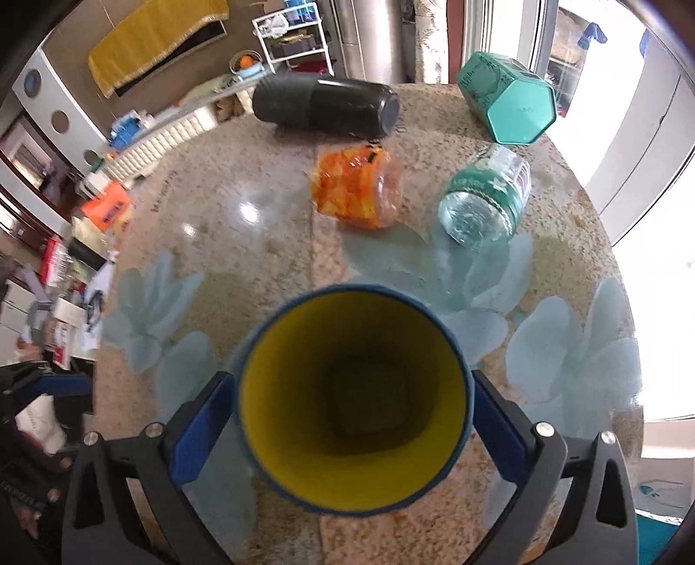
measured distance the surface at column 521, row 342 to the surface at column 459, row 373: 14.1 cm
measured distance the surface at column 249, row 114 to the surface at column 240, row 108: 160.1 cm
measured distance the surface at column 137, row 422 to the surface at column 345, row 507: 27.7 cm
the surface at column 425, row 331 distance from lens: 9.1 cm
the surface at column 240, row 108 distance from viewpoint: 143.2 cm
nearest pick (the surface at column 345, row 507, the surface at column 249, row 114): The surface at column 345, row 507
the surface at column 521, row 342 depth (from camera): 17.5 cm
